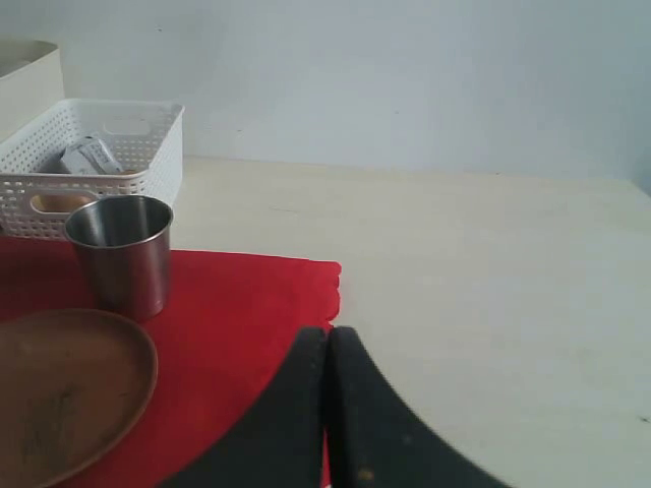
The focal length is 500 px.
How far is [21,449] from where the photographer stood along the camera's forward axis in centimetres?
29.2

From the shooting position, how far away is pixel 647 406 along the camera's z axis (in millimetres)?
360

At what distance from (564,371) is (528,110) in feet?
1.220

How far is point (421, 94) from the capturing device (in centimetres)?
64.1

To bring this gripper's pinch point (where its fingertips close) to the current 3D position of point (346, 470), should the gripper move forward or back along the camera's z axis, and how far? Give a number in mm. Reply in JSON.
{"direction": "back", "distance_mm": 52}

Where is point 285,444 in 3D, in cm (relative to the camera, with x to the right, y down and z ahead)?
(-0.5, 3.1, 7.0)

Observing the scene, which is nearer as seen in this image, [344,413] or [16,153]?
[344,413]

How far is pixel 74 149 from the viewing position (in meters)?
0.517

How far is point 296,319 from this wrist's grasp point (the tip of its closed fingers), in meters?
0.290

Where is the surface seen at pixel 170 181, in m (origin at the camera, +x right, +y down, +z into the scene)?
(-0.170, -0.046, 0.557)

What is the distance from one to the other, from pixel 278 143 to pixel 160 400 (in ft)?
1.401

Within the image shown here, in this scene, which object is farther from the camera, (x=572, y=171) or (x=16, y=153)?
(x=572, y=171)

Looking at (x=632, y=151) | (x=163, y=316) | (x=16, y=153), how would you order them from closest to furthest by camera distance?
1. (x=163, y=316)
2. (x=16, y=153)
3. (x=632, y=151)

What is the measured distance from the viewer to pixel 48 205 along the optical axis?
0.450 metres

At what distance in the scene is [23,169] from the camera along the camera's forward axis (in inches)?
20.14

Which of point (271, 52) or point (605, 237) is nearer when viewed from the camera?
point (605, 237)

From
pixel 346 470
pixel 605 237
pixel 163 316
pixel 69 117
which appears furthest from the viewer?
pixel 69 117

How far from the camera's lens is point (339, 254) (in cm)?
50.9

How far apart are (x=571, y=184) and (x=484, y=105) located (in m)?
0.166

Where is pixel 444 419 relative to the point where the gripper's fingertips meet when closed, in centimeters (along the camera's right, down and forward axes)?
(8.0, 10.0, 22.3)

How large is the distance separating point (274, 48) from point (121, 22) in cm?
18.8

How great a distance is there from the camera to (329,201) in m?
0.607

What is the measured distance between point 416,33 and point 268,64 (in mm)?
185

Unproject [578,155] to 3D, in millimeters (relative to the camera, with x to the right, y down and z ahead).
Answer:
(339, -91, 673)

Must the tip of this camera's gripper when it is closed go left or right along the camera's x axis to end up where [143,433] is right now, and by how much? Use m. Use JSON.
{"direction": "left", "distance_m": 0.111}

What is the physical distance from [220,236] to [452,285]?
0.791ft

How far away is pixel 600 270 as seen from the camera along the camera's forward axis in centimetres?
50.6
